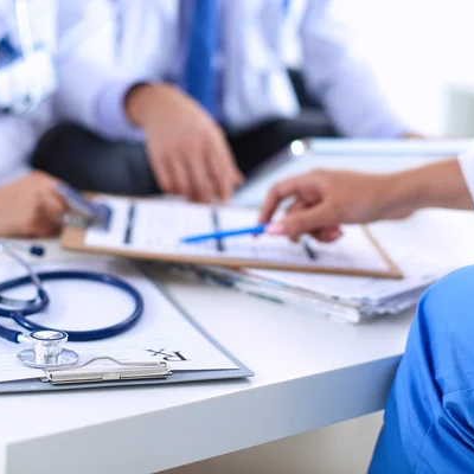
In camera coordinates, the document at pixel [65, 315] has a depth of one hundred eight centimetres.
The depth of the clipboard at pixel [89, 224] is one hundred twenty-eight centimetres.
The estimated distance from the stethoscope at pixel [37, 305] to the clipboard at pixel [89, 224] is twenty-three centimetres.
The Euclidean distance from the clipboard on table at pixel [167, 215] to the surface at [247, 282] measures nineteen centimetres.
